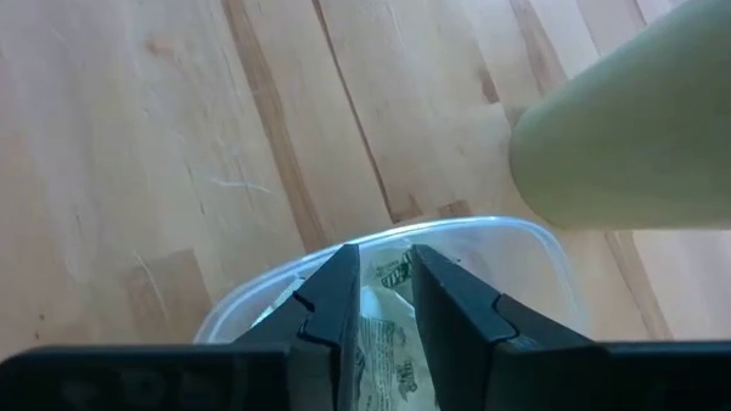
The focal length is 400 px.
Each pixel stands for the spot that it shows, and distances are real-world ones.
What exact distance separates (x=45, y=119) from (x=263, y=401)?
0.170m

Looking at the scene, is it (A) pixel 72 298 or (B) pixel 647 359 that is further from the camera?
(A) pixel 72 298

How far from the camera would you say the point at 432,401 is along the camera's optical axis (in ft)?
0.510

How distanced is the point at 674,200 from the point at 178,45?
0.207m

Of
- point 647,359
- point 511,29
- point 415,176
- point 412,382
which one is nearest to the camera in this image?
point 647,359

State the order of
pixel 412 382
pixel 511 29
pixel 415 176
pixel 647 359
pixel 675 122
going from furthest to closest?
pixel 511 29, pixel 415 176, pixel 412 382, pixel 675 122, pixel 647 359

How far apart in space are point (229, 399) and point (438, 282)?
0.185ft

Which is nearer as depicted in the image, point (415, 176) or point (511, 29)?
point (415, 176)

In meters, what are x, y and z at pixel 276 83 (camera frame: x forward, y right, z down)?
(0.181, -0.041, -0.056)

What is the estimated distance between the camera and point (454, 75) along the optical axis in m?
0.214

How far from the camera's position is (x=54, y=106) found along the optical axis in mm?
151

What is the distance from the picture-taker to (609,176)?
0.528 ft

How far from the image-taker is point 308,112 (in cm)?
18.4

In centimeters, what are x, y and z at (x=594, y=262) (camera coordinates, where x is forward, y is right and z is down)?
(22.5, 12.9, 3.2)

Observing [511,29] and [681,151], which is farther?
[511,29]

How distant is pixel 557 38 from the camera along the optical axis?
0.242m

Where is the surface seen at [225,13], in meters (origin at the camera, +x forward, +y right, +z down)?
(0.178, -0.064, -0.088)

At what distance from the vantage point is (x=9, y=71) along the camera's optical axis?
14.8 cm

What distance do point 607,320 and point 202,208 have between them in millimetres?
219

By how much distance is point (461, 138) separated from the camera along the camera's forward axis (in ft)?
0.686

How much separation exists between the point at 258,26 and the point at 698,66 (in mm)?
170

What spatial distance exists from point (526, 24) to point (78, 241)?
0.836 feet

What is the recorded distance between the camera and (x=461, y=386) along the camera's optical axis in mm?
75
